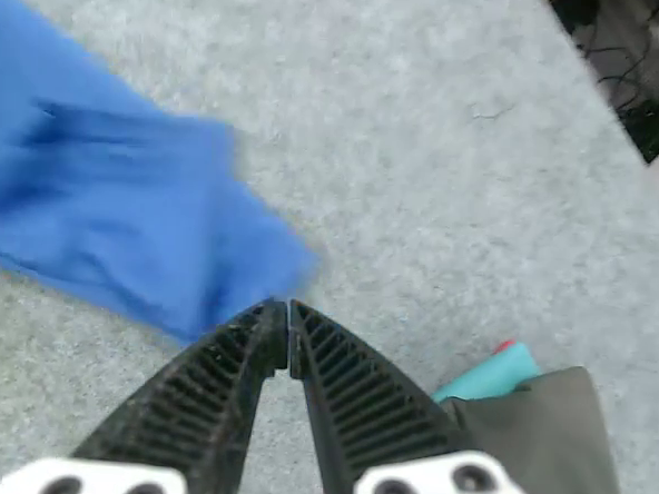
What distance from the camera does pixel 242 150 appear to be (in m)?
0.290

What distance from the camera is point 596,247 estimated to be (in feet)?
1.160

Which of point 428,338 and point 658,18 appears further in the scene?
point 658,18

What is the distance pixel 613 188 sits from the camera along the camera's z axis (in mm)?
359

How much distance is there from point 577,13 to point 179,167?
4.212ft

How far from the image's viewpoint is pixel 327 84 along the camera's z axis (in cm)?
30.6

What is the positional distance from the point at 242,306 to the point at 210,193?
0.219 feet

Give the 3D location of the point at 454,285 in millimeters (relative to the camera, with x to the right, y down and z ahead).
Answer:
(80, 24, 324)

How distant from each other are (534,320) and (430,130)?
0.143m

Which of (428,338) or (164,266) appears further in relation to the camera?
(428,338)

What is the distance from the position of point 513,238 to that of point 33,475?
31.4 cm

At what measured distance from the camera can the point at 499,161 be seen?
0.336 m

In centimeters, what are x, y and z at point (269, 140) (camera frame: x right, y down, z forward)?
(-3.5, -6.2, 29.5)

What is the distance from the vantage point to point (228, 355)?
0.364 ft

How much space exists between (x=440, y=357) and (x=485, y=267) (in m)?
0.065

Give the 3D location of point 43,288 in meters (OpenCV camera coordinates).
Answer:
(-0.148, 0.022, 0.260)

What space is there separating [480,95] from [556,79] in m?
0.059

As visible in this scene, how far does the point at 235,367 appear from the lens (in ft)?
0.352

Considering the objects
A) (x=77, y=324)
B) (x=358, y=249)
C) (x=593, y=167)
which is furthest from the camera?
(x=593, y=167)

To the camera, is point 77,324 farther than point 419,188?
No

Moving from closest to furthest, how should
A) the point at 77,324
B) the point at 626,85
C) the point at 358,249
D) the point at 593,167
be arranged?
the point at 77,324
the point at 358,249
the point at 593,167
the point at 626,85

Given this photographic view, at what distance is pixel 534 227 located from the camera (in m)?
0.341

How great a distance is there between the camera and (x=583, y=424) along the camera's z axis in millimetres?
271
